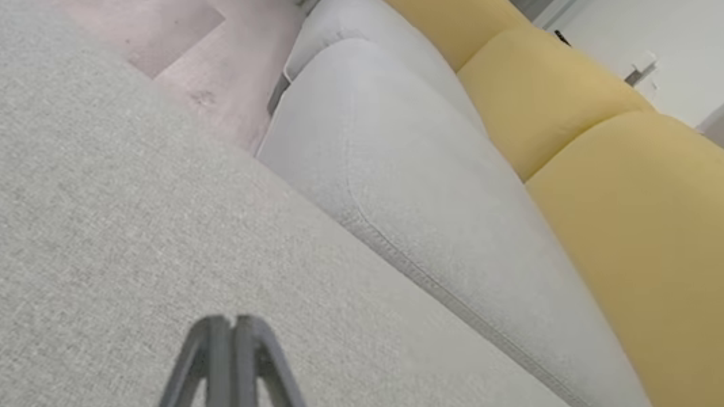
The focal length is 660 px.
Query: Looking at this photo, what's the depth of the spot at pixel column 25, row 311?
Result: It's about 0.19m away.
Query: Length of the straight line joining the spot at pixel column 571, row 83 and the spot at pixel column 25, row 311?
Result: That's roughly 1.93m.
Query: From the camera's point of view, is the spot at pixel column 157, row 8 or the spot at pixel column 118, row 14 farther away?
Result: That would be the spot at pixel column 157, row 8.
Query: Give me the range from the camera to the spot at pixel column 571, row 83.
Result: Estimated at 1.98m.
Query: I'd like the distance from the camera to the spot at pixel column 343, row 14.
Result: It's 2.03m away.
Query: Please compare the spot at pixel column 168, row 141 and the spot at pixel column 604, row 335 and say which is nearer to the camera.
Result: The spot at pixel column 168, row 141, by the look of it.
